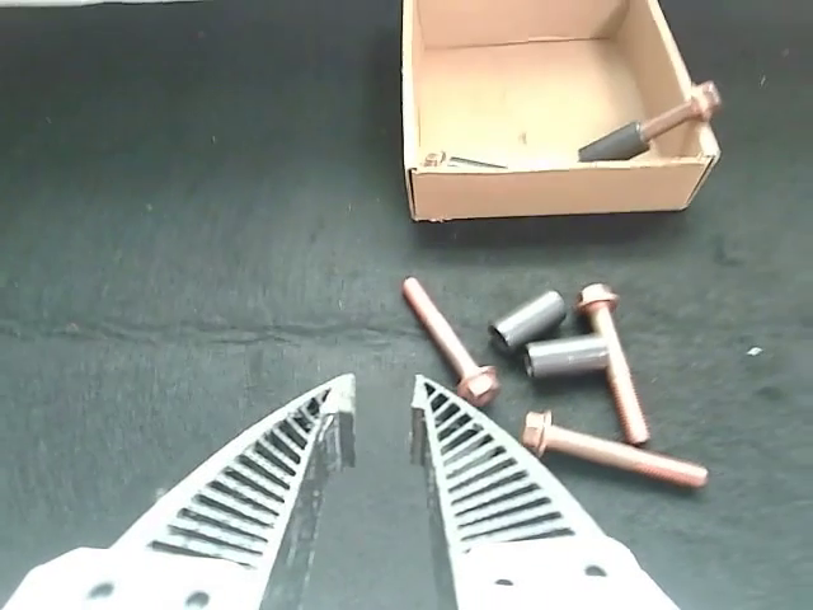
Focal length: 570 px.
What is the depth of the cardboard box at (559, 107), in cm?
26.9
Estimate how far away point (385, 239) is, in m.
0.297
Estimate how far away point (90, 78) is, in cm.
37.2
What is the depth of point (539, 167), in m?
0.273
